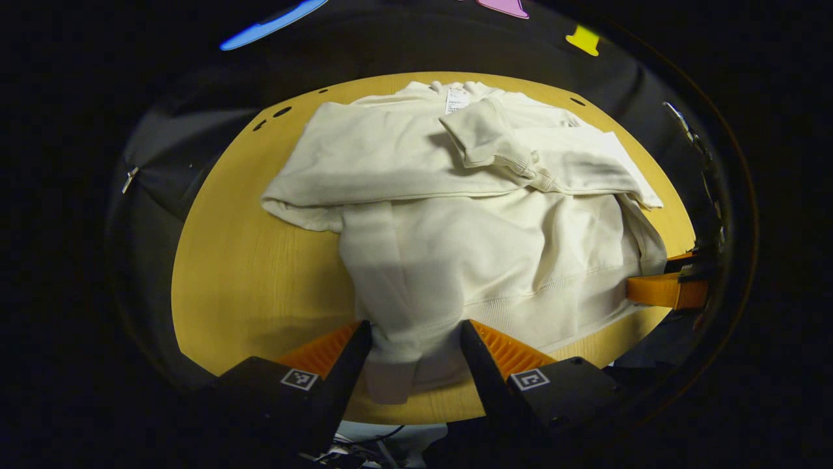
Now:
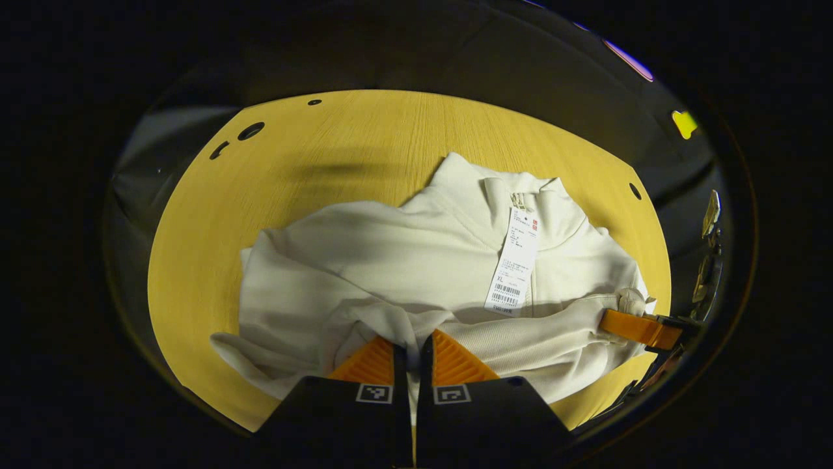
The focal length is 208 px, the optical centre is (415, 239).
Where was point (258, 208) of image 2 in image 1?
[301, 130]
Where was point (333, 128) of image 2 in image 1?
[341, 96]
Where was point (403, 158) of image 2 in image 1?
[387, 96]
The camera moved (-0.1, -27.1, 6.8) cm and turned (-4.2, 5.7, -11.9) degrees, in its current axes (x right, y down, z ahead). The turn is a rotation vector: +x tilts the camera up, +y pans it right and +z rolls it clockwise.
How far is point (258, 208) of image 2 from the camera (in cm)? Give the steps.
Match in image 1: (301, 130)
Lens distortion: too large to triangulate
Estimated depth ≈ 21.0 cm
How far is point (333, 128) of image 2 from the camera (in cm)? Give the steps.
Match in image 1: (341, 96)
Lens distortion: too large to triangulate
Estimated depth ≈ 26.8 cm
